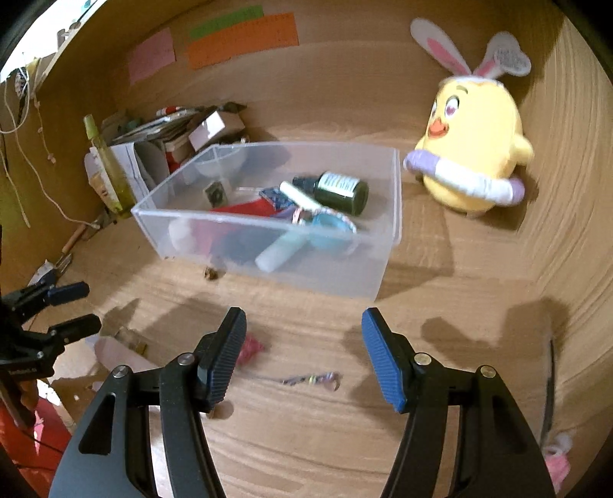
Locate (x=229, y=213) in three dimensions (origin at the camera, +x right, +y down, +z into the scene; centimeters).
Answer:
(-8.4, -4.8, 26.4)

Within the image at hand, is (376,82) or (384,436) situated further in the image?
(376,82)

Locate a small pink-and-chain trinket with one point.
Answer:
(295, 377)

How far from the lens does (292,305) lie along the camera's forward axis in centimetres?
19.8

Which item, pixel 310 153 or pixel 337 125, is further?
pixel 337 125

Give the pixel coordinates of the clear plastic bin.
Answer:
[361, 268]

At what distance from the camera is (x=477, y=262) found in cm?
19.9

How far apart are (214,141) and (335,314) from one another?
1.092ft

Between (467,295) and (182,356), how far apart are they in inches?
8.70

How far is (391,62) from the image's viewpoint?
0.24 meters

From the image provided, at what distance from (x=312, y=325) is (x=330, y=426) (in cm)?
8.2

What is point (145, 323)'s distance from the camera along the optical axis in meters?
0.20

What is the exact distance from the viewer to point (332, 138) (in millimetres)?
363

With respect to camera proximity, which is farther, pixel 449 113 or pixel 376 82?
pixel 376 82

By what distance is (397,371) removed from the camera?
6.8 cm

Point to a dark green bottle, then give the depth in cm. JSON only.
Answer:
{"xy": [340, 192], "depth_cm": 24.6}

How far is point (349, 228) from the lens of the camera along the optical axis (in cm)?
22.0

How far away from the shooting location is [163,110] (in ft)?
1.18

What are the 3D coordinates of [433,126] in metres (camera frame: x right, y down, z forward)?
(0.158, -0.153, 0.220)

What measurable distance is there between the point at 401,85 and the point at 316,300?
1.082 feet
